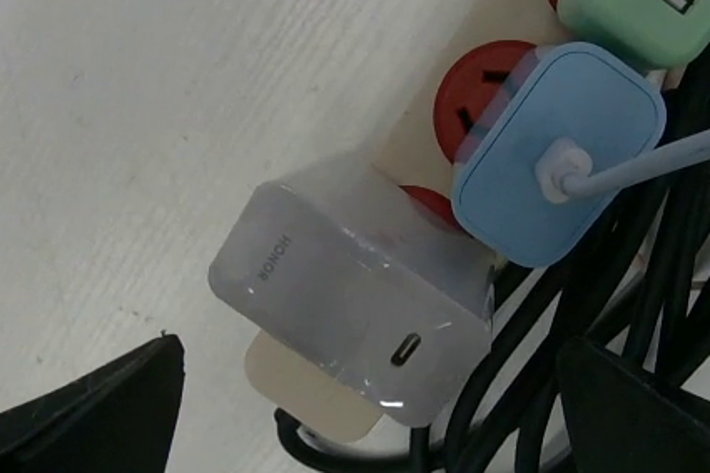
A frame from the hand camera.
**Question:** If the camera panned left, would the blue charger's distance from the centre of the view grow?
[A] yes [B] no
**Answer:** [A] yes

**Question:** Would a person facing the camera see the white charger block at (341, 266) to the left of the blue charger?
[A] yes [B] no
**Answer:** [B] no

